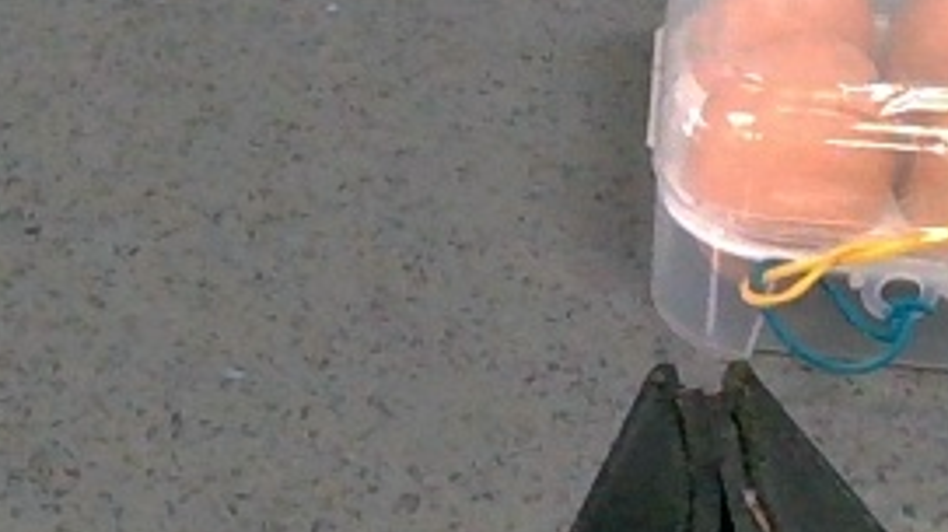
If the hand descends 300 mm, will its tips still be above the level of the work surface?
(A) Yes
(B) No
B

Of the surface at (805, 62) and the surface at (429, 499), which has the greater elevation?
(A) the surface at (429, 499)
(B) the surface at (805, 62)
B

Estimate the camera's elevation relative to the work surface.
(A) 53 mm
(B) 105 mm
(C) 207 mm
C

